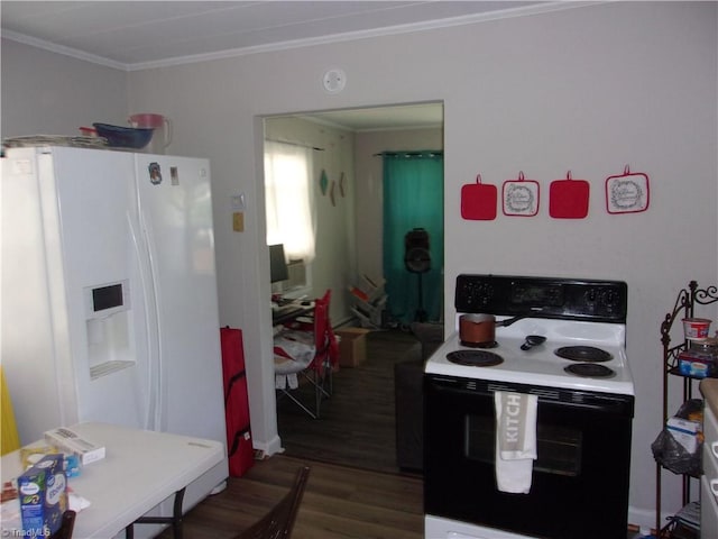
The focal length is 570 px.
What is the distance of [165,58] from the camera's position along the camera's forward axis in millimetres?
3244

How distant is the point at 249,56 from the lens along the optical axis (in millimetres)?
3080

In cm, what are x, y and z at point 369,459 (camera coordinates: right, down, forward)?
(6, 110, 331)

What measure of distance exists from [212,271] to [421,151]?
170 inches

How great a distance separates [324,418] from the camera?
3971 mm

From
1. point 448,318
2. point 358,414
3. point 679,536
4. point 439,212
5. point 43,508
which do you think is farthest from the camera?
point 439,212

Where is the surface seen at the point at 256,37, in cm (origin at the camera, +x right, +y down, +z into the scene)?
(-52, -116, 286)

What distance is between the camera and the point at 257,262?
127 inches

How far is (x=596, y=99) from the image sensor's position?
8.02 ft

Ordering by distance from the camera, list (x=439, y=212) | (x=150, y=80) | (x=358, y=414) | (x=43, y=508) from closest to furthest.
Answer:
(x=43, y=508), (x=150, y=80), (x=358, y=414), (x=439, y=212)

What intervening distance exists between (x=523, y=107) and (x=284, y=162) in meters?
3.17

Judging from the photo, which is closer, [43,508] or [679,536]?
[43,508]

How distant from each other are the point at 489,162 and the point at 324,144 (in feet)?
12.7

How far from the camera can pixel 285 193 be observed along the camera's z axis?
5422mm

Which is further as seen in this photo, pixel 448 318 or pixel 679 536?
pixel 448 318

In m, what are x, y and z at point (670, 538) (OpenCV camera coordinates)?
(1.26, 1.09, 2.31)

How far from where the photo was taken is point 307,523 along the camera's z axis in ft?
8.76

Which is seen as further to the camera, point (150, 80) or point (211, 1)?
point (150, 80)

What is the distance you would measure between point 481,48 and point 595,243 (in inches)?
40.0

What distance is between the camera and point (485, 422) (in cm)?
213

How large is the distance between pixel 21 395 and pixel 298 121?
4.01 metres

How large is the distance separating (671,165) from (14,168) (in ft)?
8.45

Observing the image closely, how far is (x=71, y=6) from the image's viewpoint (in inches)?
91.4
